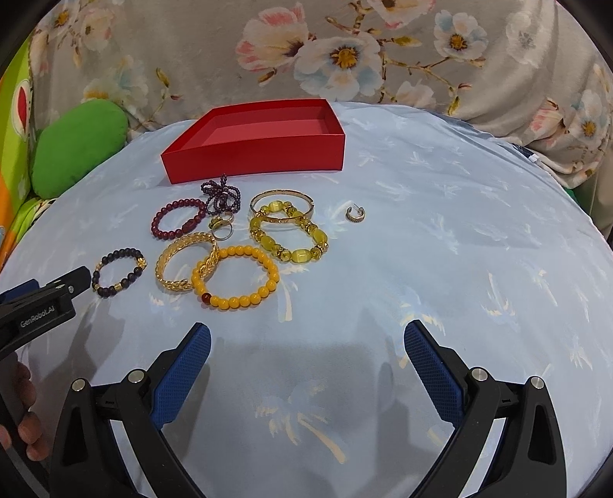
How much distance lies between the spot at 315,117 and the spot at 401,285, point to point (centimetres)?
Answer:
41.7
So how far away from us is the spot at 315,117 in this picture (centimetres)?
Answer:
44.7
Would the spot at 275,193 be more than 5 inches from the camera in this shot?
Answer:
Yes
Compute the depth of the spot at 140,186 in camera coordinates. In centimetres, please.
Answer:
28.8
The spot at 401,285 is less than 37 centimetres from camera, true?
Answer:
Yes
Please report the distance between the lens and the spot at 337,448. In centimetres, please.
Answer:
9.0
